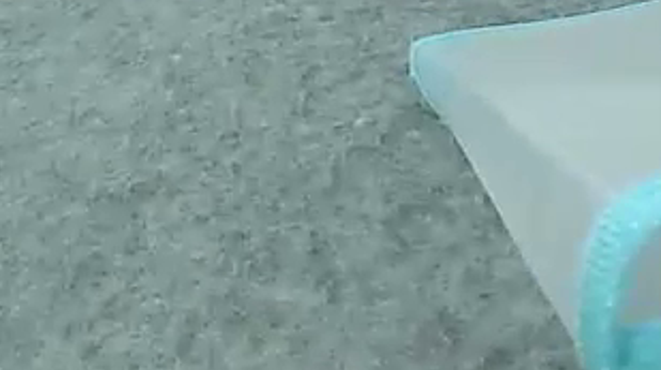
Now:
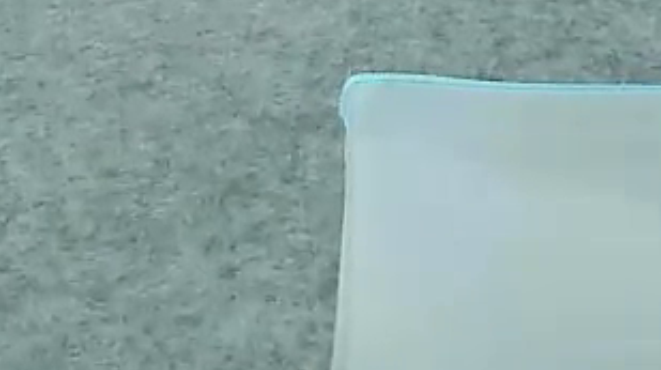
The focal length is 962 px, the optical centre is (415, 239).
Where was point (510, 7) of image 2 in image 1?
[312, 38]
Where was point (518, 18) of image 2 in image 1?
[321, 47]
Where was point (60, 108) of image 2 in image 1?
out of view
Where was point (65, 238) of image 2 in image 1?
out of view
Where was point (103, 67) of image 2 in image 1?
out of view
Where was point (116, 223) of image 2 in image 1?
out of view
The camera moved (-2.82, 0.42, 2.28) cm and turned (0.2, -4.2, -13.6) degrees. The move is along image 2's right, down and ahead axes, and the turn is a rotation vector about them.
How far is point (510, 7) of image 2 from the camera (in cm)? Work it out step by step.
In image 1: (312, 38)
Lens distortion: small
Corrected for the turn = (312, 38) rotated by (-0.2, 4.2, 13.6) degrees = (432, 32)
Disparity in x = 432 − 510 = -78 px
Pixels from centre = 432 − 415 = 17 px
Depth = (focal length × move right − pixels from centre × move ahead) ÷ disparity = (962 × (-2.82) − 17 × 2.28) ÷ (-78) = (-2712.84 − 38.76) ÷ (-78) = -2751.6 ÷ (-78) = 35.3 cm
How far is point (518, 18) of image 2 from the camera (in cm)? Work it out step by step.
In image 1: (321, 47)
Lens distortion: small
Corrected for the turn = (321, 47) rotated by (-0.2, 4.2, 13.6) degrees = (438, 43)
Disparity in x = 438 − 518 = -80 px
Pixels from centre = 438 − 415 = 23 px
Depth = (focal length × move right − pixels from centre × move ahead) ÷ disparity = (962 × (-2.82) − 23 × 2.28) ÷ (-80) = (-2712.84 − 52.44) ÷ (-80) = -2765.28 ÷ (-80) = 34.6 cm
